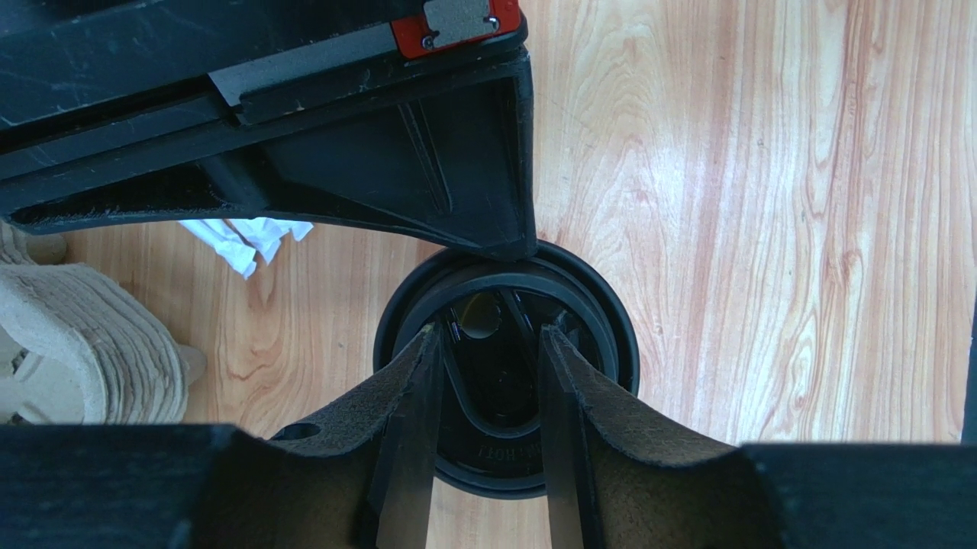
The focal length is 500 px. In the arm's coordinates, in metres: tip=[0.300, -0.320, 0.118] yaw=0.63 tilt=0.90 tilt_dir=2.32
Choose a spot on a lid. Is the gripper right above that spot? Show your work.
Lid: at (591, 332)
Where the gripper would land: (495, 340)
Error right in the image ≈ 0.030 m
Error up in the image ≈ 0.003 m
Image right, in the arm's axes = (cos(yaw), sin(yaw)) = (cos(0.63), sin(0.63)) = (0.808, 0.589)
Image up, in the arm's axes = (-sin(yaw), cos(yaw)) = (-0.589, 0.808)
Move = error right × image right + error up × image up = 0.030 × (0.808, 0.589) + 0.003 × (-0.589, 0.808) = (0.022, 0.020) m
Target = tip + move = (0.300, -0.320) + (0.022, 0.020) = (0.322, -0.300) m
Length of the move = √(0.022² + 0.020²) = 0.030 m
Lined up (within 0.02 m)? 0.030 ≥ 0.02, so no
